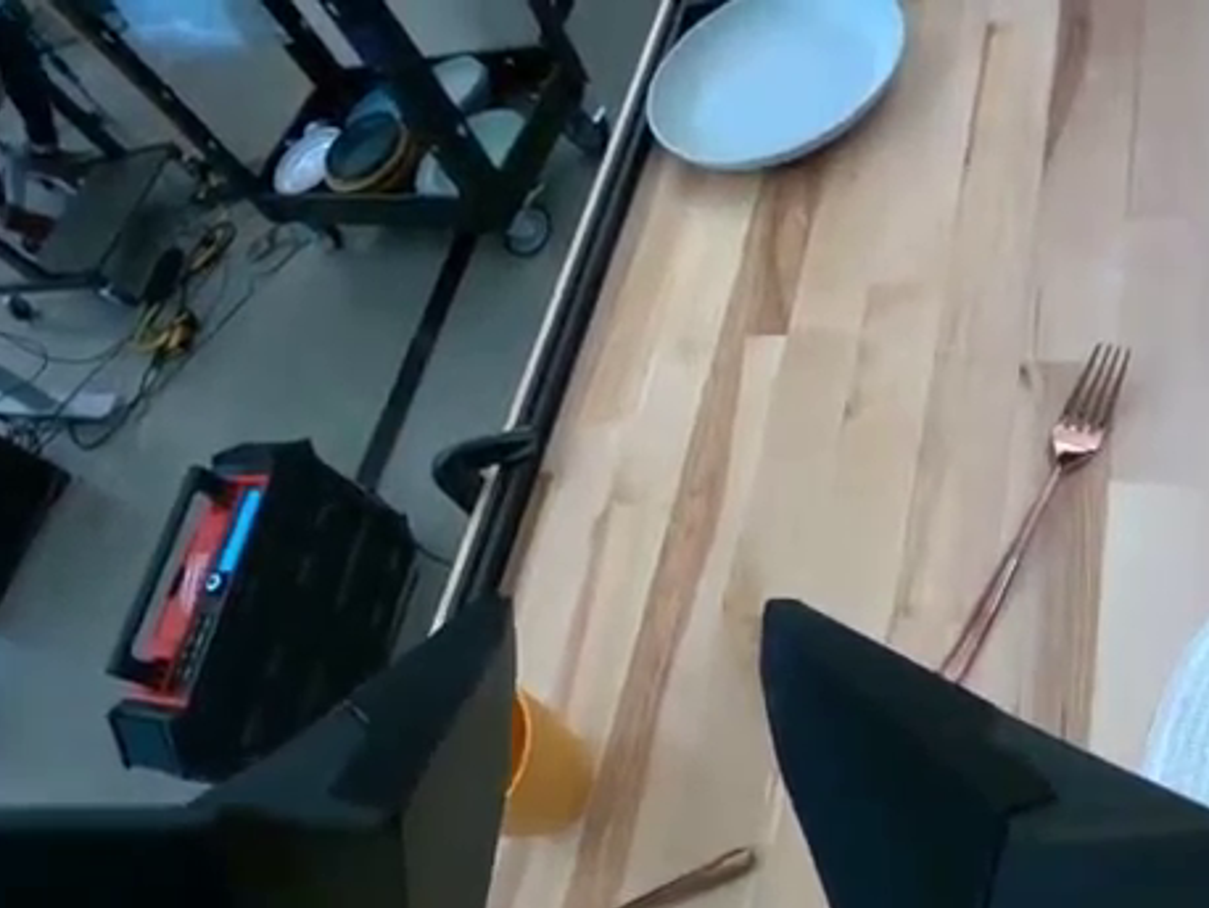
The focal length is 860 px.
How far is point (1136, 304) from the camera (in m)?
0.469
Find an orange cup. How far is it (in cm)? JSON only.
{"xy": [550, 761], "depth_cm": 42.3}
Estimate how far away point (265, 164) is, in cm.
219.5
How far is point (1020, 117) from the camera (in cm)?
56.0
